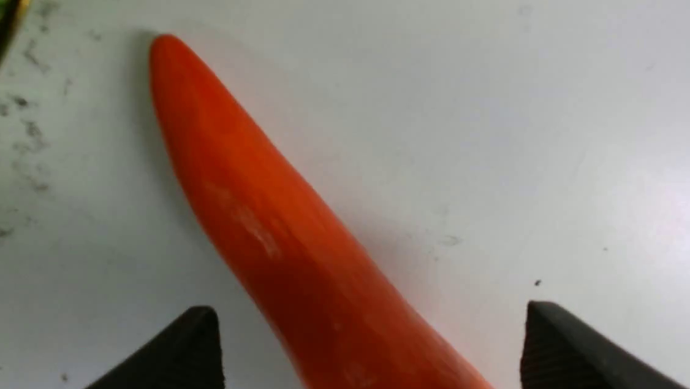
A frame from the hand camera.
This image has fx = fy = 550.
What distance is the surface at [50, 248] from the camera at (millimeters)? Roughly 148 millimeters.
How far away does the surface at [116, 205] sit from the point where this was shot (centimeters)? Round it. That's 15 centimeters.
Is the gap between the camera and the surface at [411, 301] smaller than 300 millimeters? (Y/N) Y.
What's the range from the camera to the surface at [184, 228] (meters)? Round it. The surface at [184, 228] sits about 0.15 meters away.
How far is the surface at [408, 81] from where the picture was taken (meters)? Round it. About 0.15 meters from the camera.
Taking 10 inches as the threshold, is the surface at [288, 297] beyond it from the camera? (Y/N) N.
